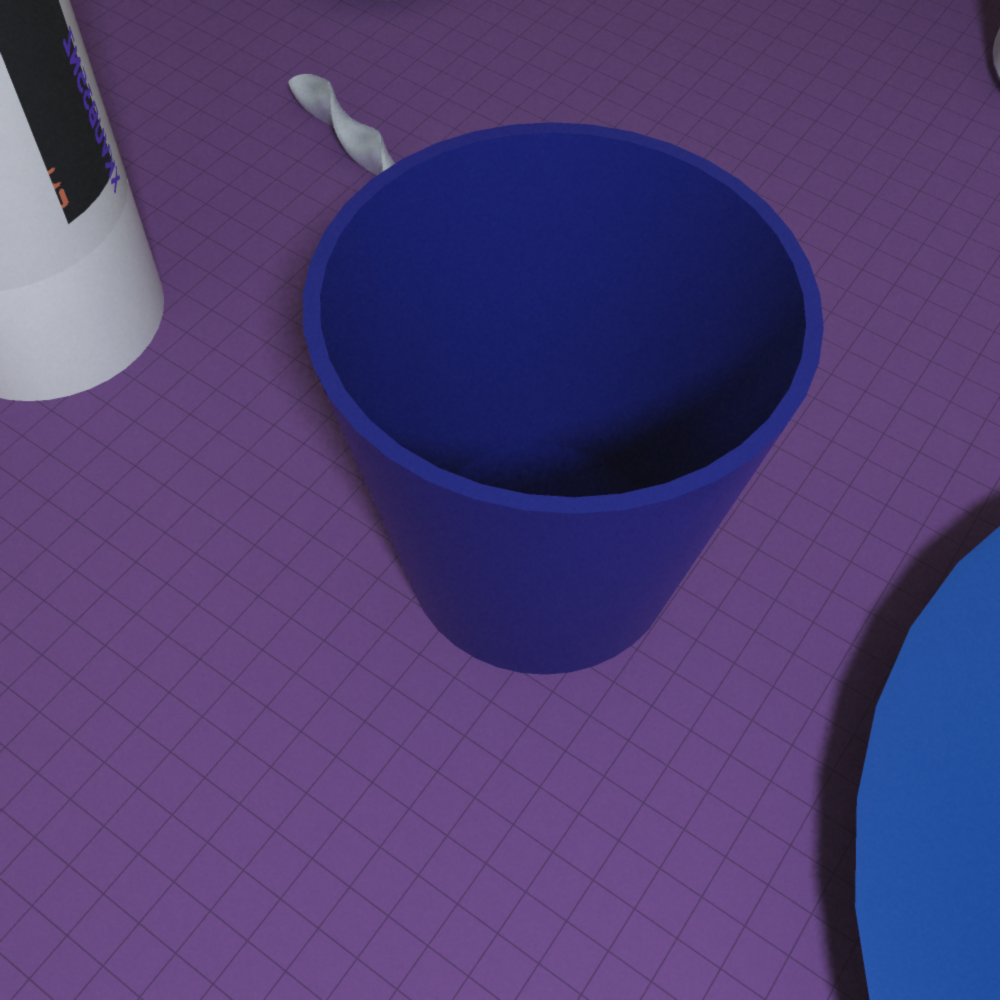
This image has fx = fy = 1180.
Question: From the camera, how far is the cup at 557,374 in millimeters? Just the number.
Answer: 274

Question: From the camera, how far is the spot at pixel 488,210 in millimeters? Just the number.
Answer: 239

Question: From the camera, how far is the spot at pixel 470,821 in millimeters? Just the number.
Answer: 244

Question: From the camera, how far is the spot at pixel 724,453 in millimeters? Just the number.
Answer: 238

Question: From the camera, how far is the spot at pixel 669,292 in millimeters? Just the number.
Answer: 245

Question: From the camera, how far is the spot at pixel 716,466 in millimeters? Just the number.
Answer: 186

